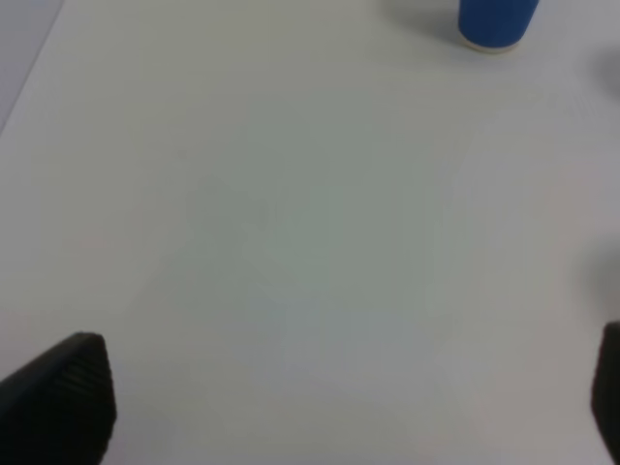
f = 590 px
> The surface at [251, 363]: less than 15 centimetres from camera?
No
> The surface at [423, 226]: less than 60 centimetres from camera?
Yes
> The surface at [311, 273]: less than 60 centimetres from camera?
Yes
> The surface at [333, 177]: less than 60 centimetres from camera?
Yes
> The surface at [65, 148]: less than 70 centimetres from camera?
Yes
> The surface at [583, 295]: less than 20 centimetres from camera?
No
